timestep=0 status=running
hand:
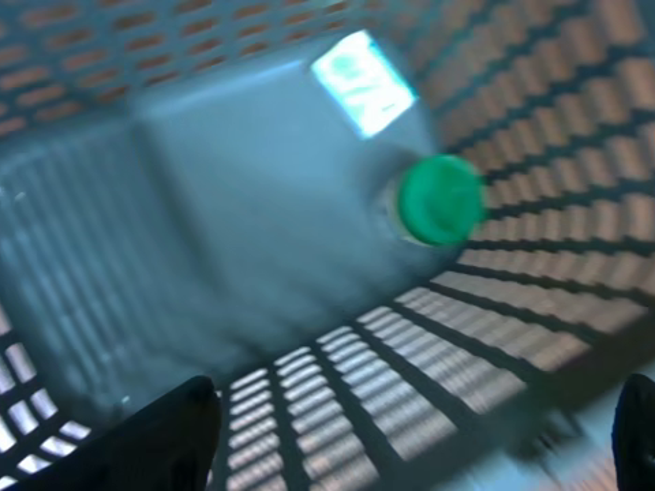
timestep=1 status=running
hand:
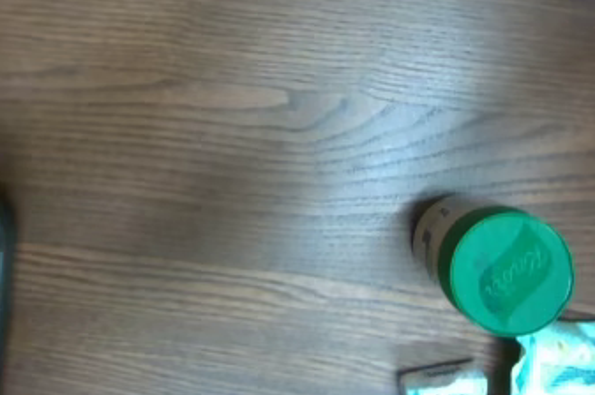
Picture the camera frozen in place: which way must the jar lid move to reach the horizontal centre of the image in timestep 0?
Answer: Left.
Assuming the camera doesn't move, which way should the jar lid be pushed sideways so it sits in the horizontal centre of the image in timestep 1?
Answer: Left.
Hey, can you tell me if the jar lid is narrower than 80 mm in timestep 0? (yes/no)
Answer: Yes.
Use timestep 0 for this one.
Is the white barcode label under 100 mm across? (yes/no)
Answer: Yes.
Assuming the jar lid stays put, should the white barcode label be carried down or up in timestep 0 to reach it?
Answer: Down.
